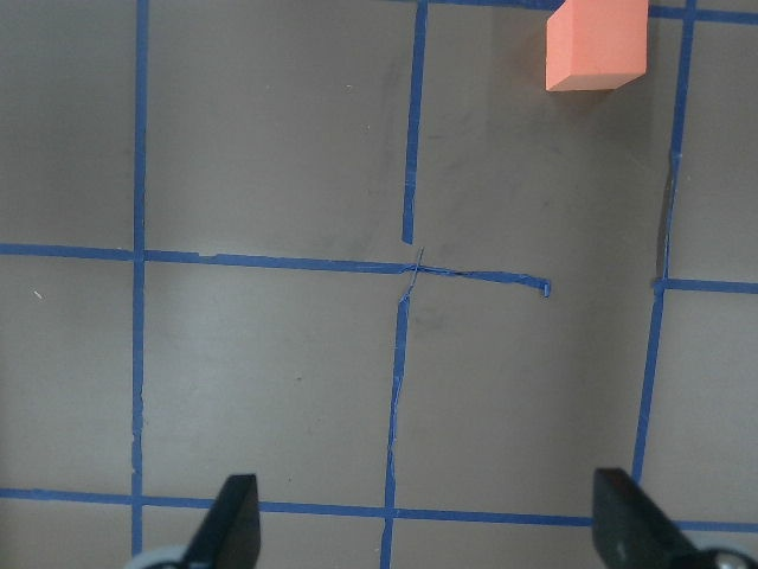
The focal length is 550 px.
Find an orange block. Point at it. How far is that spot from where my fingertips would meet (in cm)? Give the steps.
Where the fingertips would meet: at (422, 484), depth ≈ 16.0 cm
Orange block: at (598, 45), depth ≈ 42.6 cm
Forward = object depth − fingertip depth = 42.6 − 16.0 = 26.6 cm
Right of the fingertips ≈ 15.7 cm
Down from the fingertips ≈ -24.5 cm
Straight-line distance = √(forward² + right² + down²) = √(26.6² + 15.7² + (-24.5)²) = 39.4 cm
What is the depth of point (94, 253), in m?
0.501
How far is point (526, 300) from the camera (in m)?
0.510
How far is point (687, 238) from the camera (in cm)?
50.4
